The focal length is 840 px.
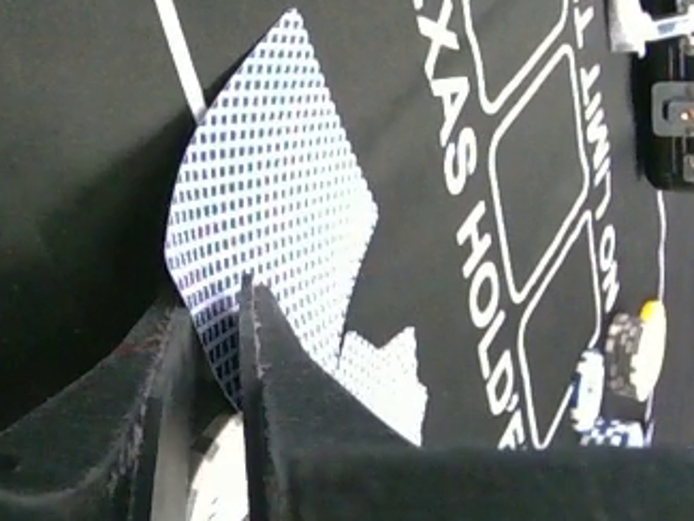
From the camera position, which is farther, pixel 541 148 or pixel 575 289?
pixel 575 289

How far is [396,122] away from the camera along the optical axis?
0.23m

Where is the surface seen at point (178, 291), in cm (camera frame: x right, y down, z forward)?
(-3.1, 0.6, 15.3)

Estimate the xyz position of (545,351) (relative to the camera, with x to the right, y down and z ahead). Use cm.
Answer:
(8.0, 3.6, 35.8)

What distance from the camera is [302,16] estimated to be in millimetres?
187

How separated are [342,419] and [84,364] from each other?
7.1 cm

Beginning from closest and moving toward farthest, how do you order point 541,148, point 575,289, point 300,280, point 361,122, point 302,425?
1. point 302,425
2. point 300,280
3. point 361,122
4. point 541,148
5. point 575,289

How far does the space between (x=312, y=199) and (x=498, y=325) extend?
138 millimetres

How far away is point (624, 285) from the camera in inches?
18.06

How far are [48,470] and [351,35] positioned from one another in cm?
15.6

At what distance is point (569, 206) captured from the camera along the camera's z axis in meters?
0.36

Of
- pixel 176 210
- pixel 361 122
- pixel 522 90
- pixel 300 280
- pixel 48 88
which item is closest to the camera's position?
pixel 48 88

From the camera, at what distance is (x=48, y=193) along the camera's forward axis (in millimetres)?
132

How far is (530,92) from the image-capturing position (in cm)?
31.5

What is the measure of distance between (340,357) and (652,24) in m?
0.26

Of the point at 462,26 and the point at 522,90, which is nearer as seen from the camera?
the point at 462,26

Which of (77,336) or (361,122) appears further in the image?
(361,122)

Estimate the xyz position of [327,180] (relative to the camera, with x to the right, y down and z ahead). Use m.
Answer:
(-0.005, -0.019, 0.197)

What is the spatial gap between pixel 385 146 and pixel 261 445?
153mm

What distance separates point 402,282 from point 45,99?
0.13 m

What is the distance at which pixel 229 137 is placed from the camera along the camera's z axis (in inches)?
6.52

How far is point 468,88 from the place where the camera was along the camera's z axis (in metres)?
0.27

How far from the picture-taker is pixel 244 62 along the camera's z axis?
0.17m
